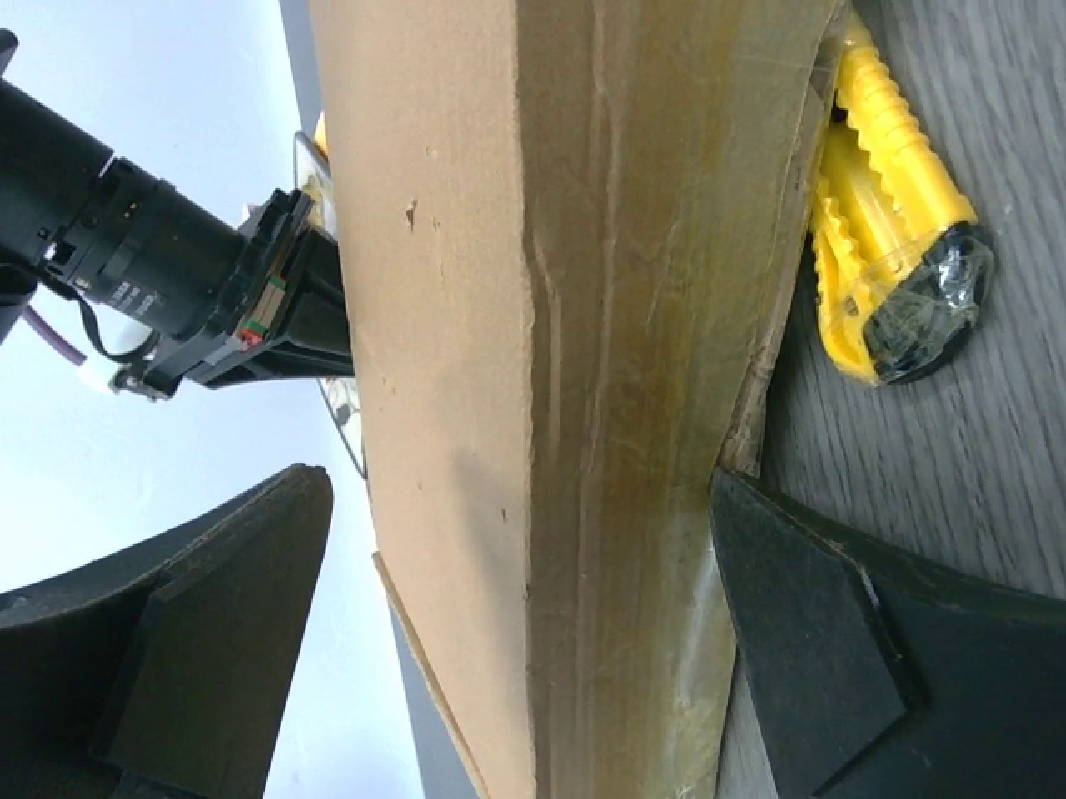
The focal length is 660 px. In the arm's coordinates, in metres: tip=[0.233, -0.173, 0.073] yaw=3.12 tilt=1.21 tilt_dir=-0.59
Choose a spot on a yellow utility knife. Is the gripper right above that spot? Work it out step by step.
Yellow utility knife: pixel (905, 258)
Going straight down, the gripper lands at: (519, 483)
Offset right in the image: about 0.049 m
Offset up in the image: about 0.054 m
Image right, in the arm's axes = (cos(yaw), sin(yaw)) = (cos(3.12), sin(3.12)) = (-1.000, 0.022)
Image up, in the arm's axes = (-sin(yaw), cos(yaw)) = (-0.022, -1.000)
Move = offset right * image right + offset up * image up = 0.049 * (-1.000, 0.022) + 0.054 * (-0.022, -1.000) = (-0.050, -0.053) m
Target = tip + move = (0.233, -0.173) + (-0.050, -0.053) = (0.183, -0.226) m
Distance to move = sqrt((-0.050)^2 + (-0.053)^2) = 0.073 m
Lined up (within 0.02 m)? 0.073 >= 0.02, so no
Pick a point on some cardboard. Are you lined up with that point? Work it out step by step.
Cardboard: pixel (572, 178)
Going straight down, the gripper lands at: (519, 483)
Offset right in the image: about 0.028 m
Offset up in the image: about 0.067 m
Image right, in the arm's axes = (cos(yaw), sin(yaw)) = (cos(3.12), sin(3.12)) = (-1.000, 0.022)
Image up, in the arm's axes = (-sin(yaw), cos(yaw)) = (-0.022, -1.000)
Move = offset right * image right + offset up * image up = 0.028 * (-1.000, 0.022) + 0.067 * (-0.022, -1.000) = (-0.029, -0.066) m
Target = tip + move = (0.233, -0.173) + (-0.029, -0.066) = (0.204, -0.239) m
Distance to move = sqrt((-0.029)^2 + (-0.066)^2) = 0.072 m
Lined up (within 0.02 m)? 0.072 >= 0.02, so no
